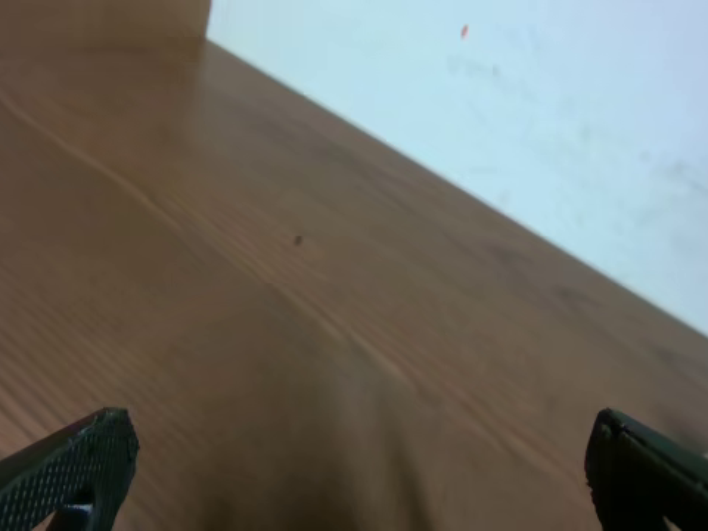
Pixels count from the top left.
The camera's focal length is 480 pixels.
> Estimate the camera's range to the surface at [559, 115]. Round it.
Close to 54 centimetres.
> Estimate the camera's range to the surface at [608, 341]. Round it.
Close to 48 centimetres.
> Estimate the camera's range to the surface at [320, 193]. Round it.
Close to 49 centimetres.
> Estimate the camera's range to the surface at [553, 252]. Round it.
Close to 58 centimetres.
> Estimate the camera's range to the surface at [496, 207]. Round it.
Close to 61 centimetres.
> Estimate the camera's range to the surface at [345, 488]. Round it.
Close to 27 centimetres.
